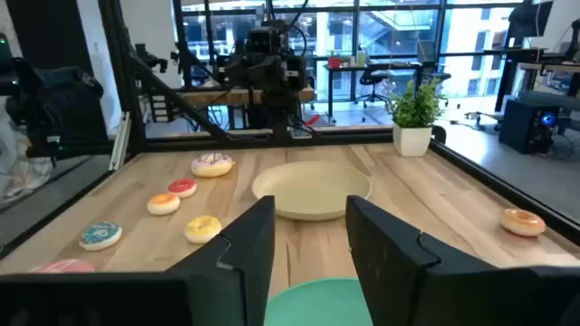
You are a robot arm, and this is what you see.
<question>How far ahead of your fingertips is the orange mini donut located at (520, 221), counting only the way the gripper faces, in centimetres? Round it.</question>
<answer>Roughly 24 centimetres.</answer>
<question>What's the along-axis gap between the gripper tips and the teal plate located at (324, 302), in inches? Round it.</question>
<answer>Roughly 5 inches ahead of the tips.</answer>
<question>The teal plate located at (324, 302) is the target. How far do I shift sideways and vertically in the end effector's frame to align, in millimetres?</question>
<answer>It's 24 millimetres to the right and 172 millimetres down in the gripper's frame.</answer>
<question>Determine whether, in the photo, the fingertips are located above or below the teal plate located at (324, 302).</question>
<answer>In the photo, the fingertips are above the teal plate located at (324, 302).</answer>
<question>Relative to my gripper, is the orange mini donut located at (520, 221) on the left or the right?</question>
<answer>Looks like right.</answer>
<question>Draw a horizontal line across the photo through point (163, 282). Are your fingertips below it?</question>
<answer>No.</answer>
